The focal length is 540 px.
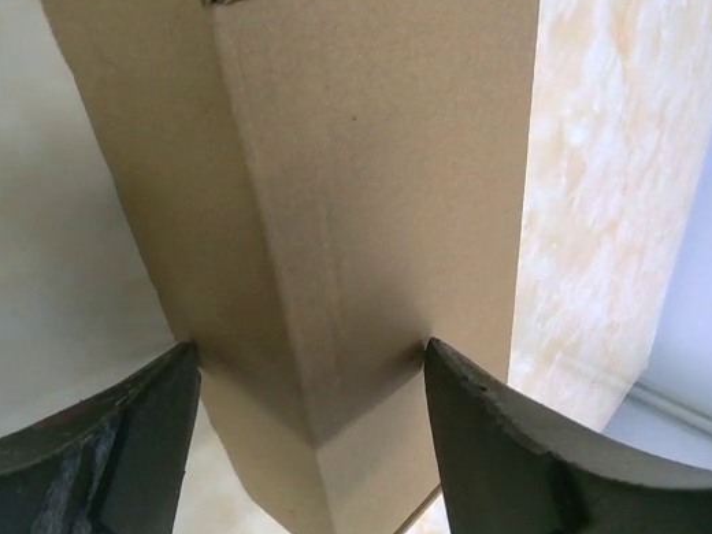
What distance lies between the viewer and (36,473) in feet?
0.202

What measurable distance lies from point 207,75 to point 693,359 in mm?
799

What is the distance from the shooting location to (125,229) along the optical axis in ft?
0.417

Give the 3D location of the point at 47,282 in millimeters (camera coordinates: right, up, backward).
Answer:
(-70, -4, -117)

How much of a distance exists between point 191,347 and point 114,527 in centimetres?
5.6

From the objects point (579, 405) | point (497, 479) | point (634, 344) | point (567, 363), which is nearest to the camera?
point (497, 479)

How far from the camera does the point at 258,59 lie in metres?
0.081

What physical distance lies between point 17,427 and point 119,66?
0.295 ft

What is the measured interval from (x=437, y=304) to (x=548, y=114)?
0.547 feet

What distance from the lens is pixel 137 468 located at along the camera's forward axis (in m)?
0.094

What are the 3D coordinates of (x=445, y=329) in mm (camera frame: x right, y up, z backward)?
(25, -18, -153)

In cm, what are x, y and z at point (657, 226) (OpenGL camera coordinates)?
(28.1, 3.7, -51.4)

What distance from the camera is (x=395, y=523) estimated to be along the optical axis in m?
0.175

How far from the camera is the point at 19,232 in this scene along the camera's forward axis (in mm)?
110

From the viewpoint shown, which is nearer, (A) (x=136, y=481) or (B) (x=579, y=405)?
(A) (x=136, y=481)

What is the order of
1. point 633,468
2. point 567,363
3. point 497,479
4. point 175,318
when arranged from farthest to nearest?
1. point 567,363
2. point 175,318
3. point 497,479
4. point 633,468

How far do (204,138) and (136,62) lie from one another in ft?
0.059

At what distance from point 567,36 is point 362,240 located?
0.200 metres

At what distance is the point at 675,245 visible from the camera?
0.614m

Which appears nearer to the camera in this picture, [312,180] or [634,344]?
[312,180]

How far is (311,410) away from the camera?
12.1cm

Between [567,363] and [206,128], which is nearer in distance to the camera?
[206,128]

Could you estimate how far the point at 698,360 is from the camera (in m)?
0.710
